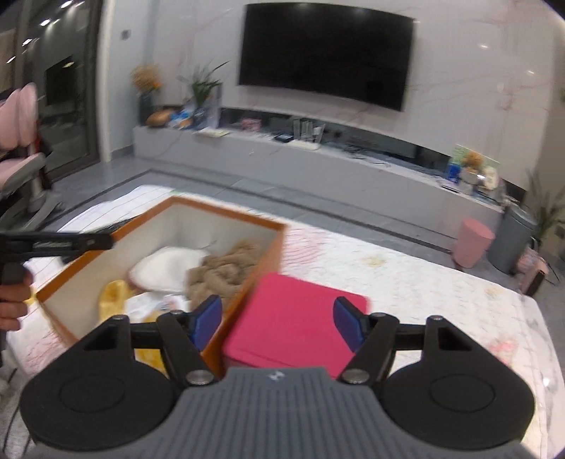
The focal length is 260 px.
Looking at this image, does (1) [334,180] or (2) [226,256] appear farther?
(1) [334,180]

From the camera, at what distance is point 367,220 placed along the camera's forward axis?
1.53 meters

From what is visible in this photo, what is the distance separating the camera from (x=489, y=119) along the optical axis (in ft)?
3.98

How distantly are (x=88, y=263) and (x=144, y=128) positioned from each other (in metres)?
2.21

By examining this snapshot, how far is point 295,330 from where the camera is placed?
0.22 m

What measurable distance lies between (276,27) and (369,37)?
617mm

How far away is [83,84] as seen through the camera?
151.8cm

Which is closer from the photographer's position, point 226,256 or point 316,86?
point 226,256

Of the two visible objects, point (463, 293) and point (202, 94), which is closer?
point (463, 293)

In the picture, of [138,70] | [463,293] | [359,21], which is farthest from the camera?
[138,70]

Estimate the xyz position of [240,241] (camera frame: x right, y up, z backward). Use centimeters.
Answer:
(-5.7, -0.4, -37.7)

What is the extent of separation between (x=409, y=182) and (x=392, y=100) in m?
0.52

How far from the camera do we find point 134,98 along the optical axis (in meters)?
1.99

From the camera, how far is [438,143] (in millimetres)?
1459

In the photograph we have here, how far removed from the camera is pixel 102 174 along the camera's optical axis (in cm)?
180.8

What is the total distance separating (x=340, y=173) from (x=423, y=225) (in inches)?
25.02

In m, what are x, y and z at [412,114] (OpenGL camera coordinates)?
(0.865, 0.809, -1.437)

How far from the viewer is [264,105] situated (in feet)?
5.84

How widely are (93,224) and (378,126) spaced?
1682 millimetres

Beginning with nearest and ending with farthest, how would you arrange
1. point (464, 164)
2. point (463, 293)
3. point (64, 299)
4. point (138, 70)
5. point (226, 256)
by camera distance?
point (64, 299) → point (226, 256) → point (463, 293) → point (464, 164) → point (138, 70)

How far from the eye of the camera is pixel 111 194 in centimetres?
152.1

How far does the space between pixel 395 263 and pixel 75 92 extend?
8.518 ft

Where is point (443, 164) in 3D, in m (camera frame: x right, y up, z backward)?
(1.130, 0.511, -1.532)
